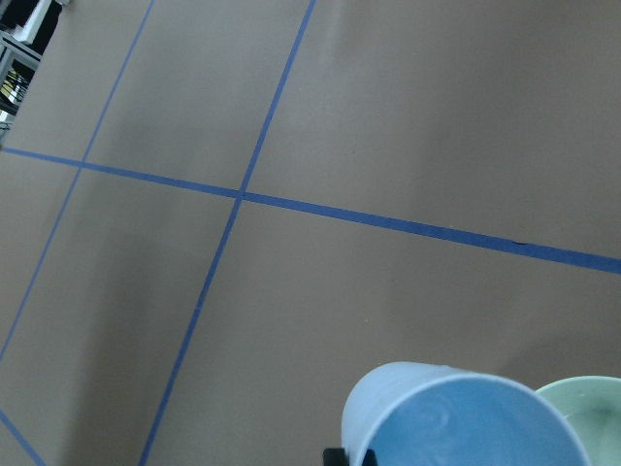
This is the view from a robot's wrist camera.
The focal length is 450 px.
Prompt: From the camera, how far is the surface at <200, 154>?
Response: It's roughly 61.0 cm from the lens.

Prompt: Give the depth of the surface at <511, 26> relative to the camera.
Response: 38.9 cm from the camera.

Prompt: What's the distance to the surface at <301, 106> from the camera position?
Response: The surface at <301, 106> sits about 54.3 cm away.

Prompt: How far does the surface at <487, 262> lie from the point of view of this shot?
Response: That's 34.2 cm.

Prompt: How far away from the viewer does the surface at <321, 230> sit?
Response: It's about 44.9 cm away.

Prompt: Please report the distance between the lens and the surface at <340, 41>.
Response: Looks like 53.2 cm.

